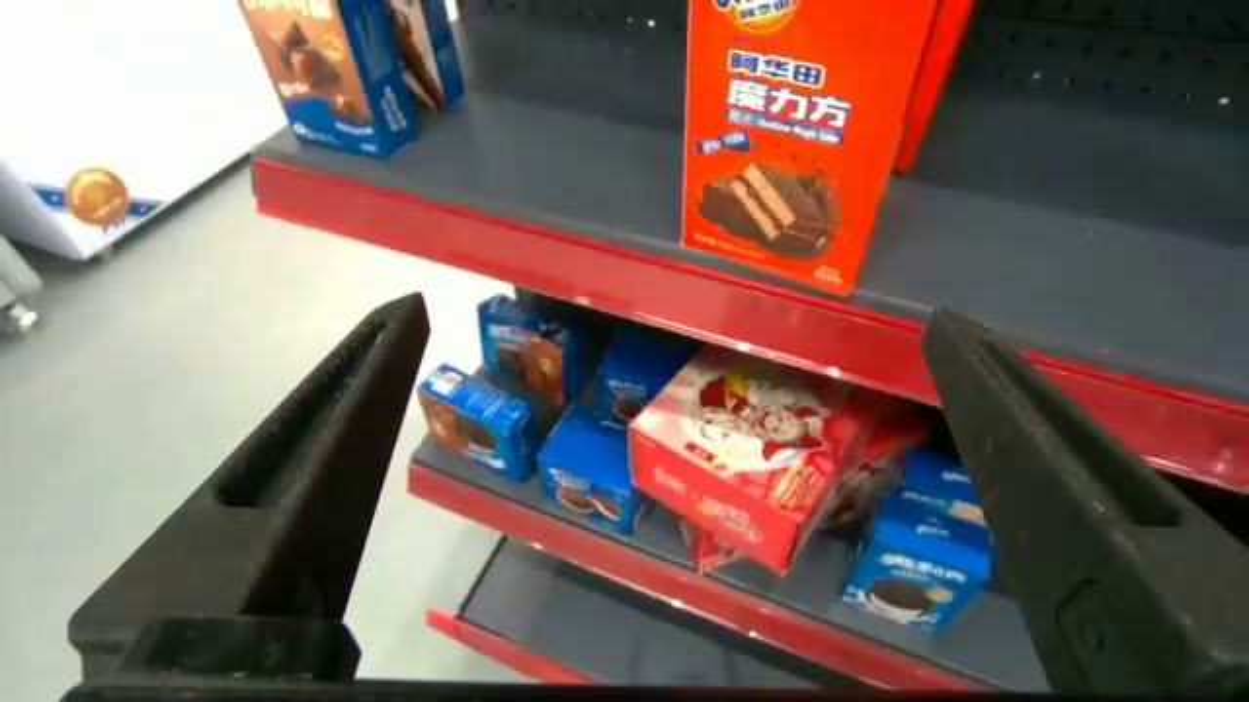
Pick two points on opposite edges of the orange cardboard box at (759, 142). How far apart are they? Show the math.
Physical size ≈ 10.0 cm
Opposite edges: (685, 140), (896, 147)
Apparent size = √((896 - 685)² + (147 - 140)²) = 211 px
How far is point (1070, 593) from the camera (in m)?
0.08
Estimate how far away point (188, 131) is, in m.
2.38
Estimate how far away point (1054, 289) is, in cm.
34.4
